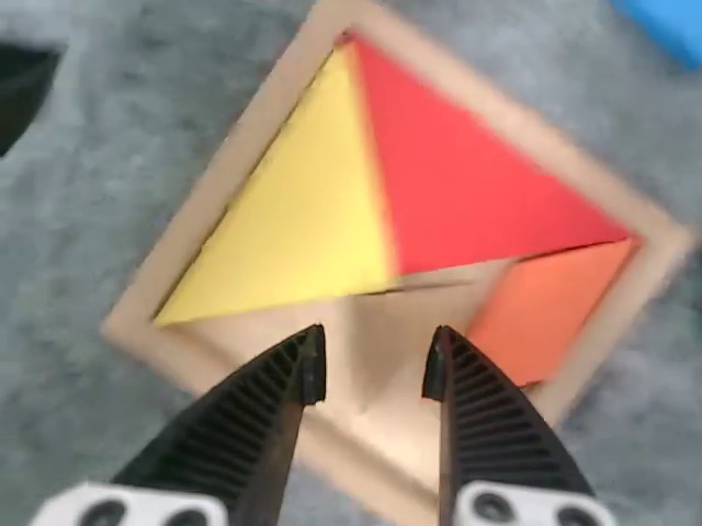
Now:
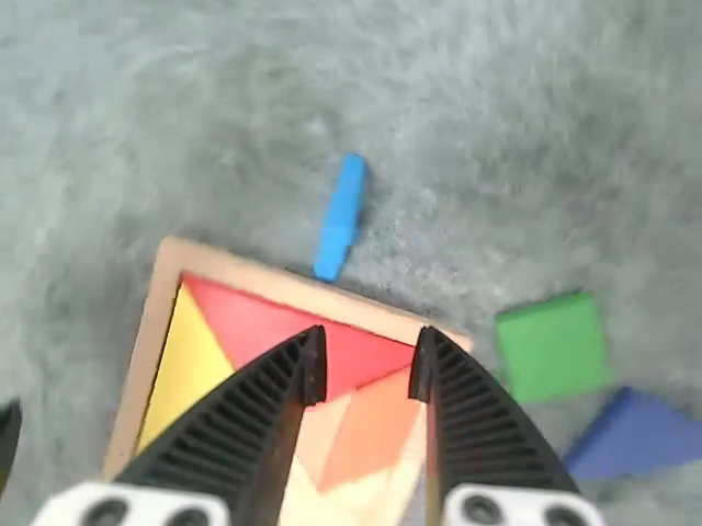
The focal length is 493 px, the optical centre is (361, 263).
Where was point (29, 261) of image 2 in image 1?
out of view
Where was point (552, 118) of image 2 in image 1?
out of view
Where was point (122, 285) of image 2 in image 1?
[251, 34]
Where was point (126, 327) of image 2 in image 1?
[233, 95]
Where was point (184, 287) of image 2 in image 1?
[349, 51]
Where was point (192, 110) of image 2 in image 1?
out of view
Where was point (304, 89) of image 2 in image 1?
out of view
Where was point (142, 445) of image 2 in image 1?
[199, 262]
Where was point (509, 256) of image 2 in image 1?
out of view
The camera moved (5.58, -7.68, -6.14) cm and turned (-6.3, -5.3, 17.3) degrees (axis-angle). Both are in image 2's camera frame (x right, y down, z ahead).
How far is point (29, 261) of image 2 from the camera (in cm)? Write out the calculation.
In image 1: out of view, so can't triangulate
Estimated depth: about 19.3 cm
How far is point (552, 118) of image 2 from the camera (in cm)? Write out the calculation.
In image 1: out of view, so can't triangulate
Estimated depth: about 17.6 cm
